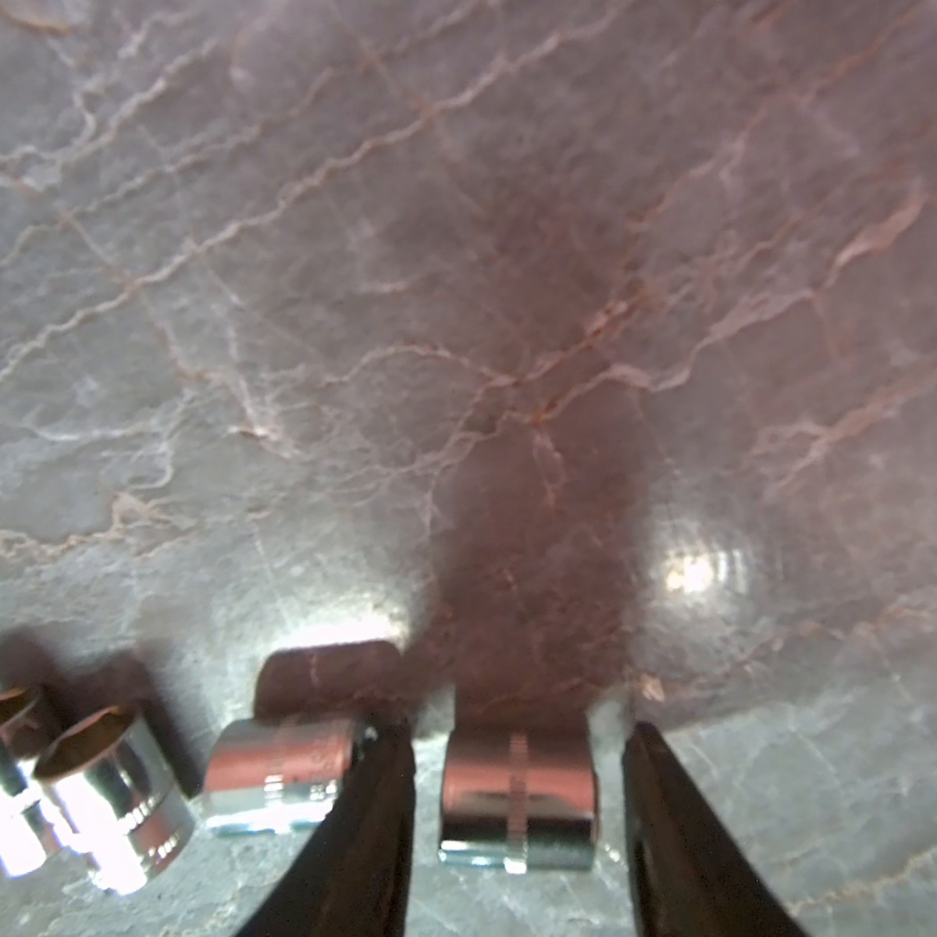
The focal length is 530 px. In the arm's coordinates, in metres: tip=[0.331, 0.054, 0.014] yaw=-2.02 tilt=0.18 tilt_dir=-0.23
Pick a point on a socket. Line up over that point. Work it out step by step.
Socket: at (515, 797)
Where the gripper would land: (514, 762)
Error right in the image ≈ 0.001 m
Error up in the image ≈ 0.003 m
Image right, in the arm's axes = (cos(yaw), sin(yaw)) = (cos(-2.02), sin(-2.02)) = (-0.434, -0.901)
Image up, in the arm's axes = (-sin(yaw), cos(yaw)) = (0.901, -0.434)
Move = error right × image right + error up × image up = 0.001 × (-0.434, -0.901) + 0.003 × (0.901, -0.434) = (0.002, -0.002) m
New position = tip + move = (0.331, 0.054) + (0.002, -0.002) = (0.333, 0.052) m
Distance to move = √(0.002² + (-0.002)²) = 0.003 m
Lined up before the move (within 0.02 m)? 0.003 < 0.02, so yes
